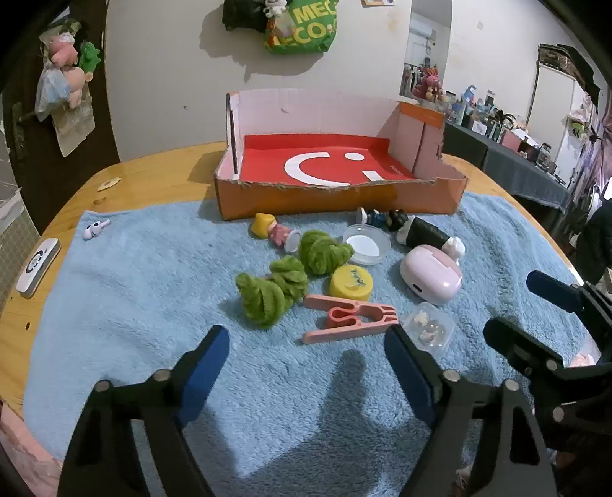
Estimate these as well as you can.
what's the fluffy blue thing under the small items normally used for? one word Drying
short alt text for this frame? Small items on a towel-covered table
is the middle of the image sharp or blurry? Fairly sharp
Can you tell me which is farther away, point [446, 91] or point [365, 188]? point [446, 91]
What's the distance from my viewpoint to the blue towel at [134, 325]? 5.2 in
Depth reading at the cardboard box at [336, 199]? 8.2 in
